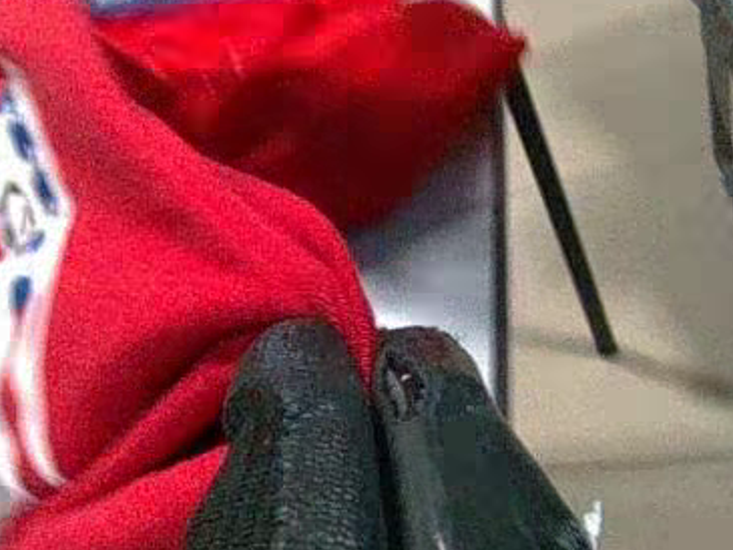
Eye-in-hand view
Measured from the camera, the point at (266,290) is 12 cm away.
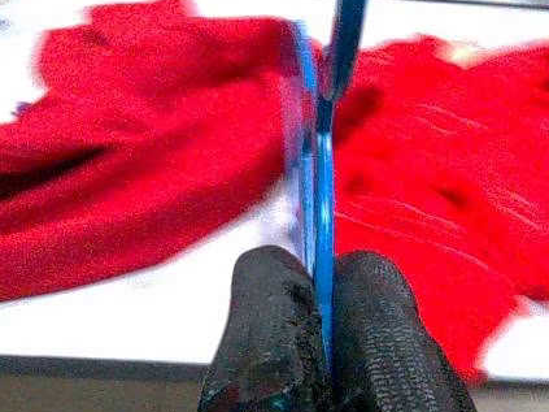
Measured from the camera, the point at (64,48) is 51 cm away.
